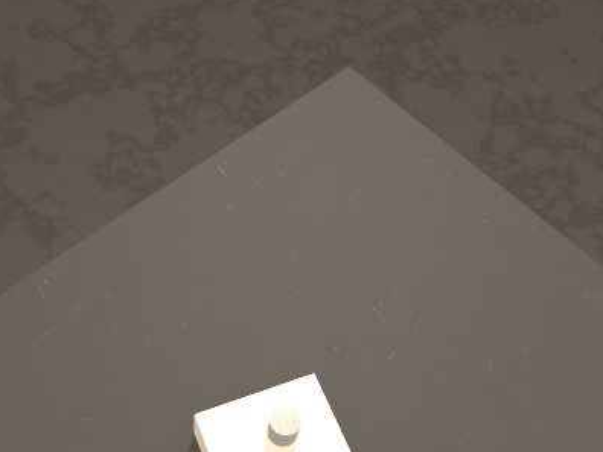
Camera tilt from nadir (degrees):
36
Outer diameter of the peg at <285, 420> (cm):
3.5
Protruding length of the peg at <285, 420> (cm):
3.5
